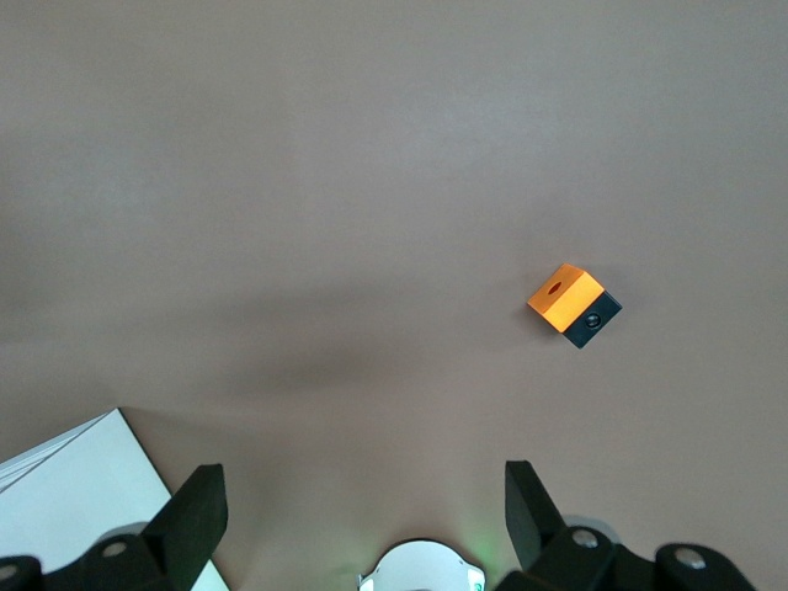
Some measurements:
Q: I'm aiming for the orange block at (568, 294): left or right from here? Answer in a sentence.
A: To center on the orange block at (568, 294), the arm must translate right.
Q: Measured only along the gripper's pointing direction, how far away from the fingertips is the orange block at (568, 294)? Answer in a sentence.
A: Counting only the direction the gripper points, the orange block at (568, 294) is ahead of the jaw tips by 39.0 centimeters.
Q: Looking through the wrist camera, do I go up or down to face the orange block at (568, 294) head-on? Answer in a sentence.
A: For the fingers to point right at the orange block at (568, 294), the wrist-cam view says move up.
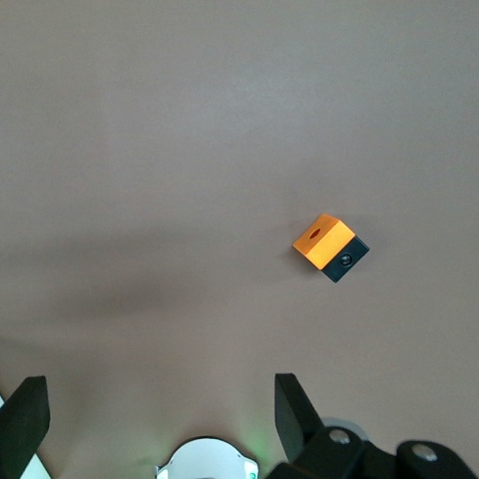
Q: I'm aiming for the orange block at (325, 239): left or right from here? Answer in a sentence.
A: To center on the orange block at (325, 239), the arm must translate right.
Q: Measured only along the gripper's pointing direction, how far away from the fingertips is the orange block at (325, 239)? Answer in a sentence.
A: Counting only the direction the gripper points, the orange block at (325, 239) is ahead of the jaw tips by 39.1 centimeters.
Q: Looking through the wrist camera, do I go up or down to face the orange block at (325, 239) head-on? Answer in a sentence.
A: For the fingers to point right at the orange block at (325, 239), the wrist-cam view says move up.
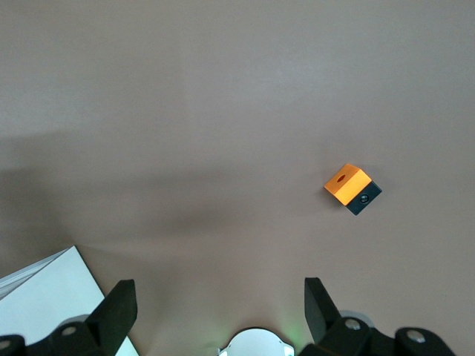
Q: I'm aiming for the orange block at (350, 181): left or right from here? Answer in a sentence.
A: To center on the orange block at (350, 181), the arm must translate right.
Q: Measured only along the gripper's pointing direction, how far away from the fingertips is the orange block at (350, 181)? Answer in a sentence.
A: Counting only the direction the gripper points, the orange block at (350, 181) is ahead of the jaw tips by 38.7 centimeters.
Q: Looking through the wrist camera, do I go up or down to face the orange block at (350, 181) head-on? Answer in a sentence.
A: For the fingers to point right at the orange block at (350, 181), the wrist-cam view says move up.
